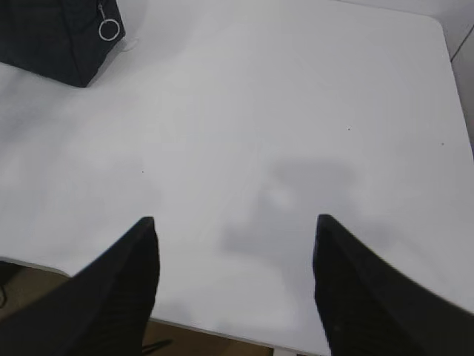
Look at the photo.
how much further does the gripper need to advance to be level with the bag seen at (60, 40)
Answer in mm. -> 369
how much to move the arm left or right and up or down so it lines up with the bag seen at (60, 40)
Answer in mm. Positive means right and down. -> -203, -26
